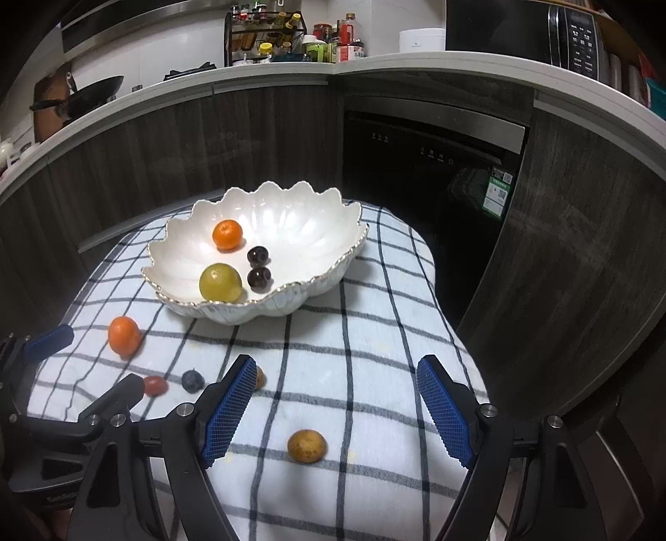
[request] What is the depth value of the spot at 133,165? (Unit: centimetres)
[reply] About 51.0 centimetres from the camera.
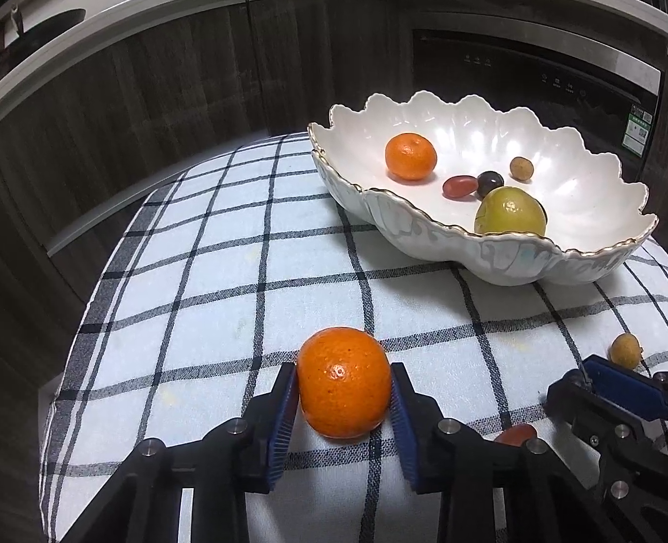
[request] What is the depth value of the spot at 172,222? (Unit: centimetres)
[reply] About 25.5 centimetres from the camera.
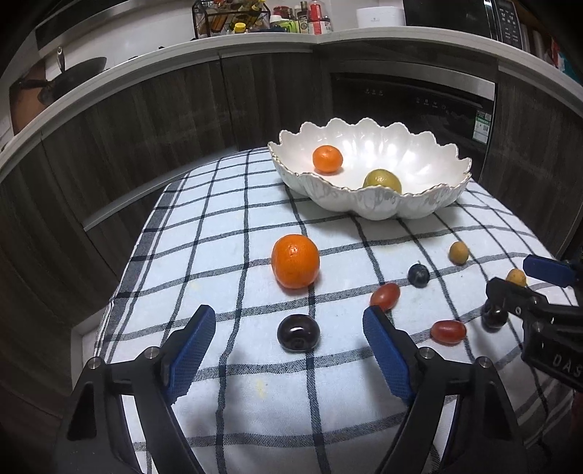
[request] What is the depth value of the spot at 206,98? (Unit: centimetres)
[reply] About 53.0 centimetres from the camera.
